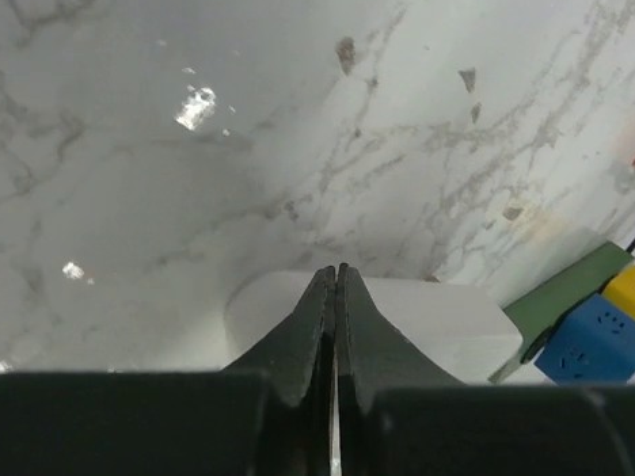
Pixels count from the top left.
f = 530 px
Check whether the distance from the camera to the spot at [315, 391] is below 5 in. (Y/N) Y
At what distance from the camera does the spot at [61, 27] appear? Approx. 3.5 in
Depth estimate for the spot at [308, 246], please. Approx. 6.8 in
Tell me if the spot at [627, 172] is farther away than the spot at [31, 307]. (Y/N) Y
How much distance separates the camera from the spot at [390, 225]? Approx. 7.9 in
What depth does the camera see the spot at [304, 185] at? Approx. 6.0 in
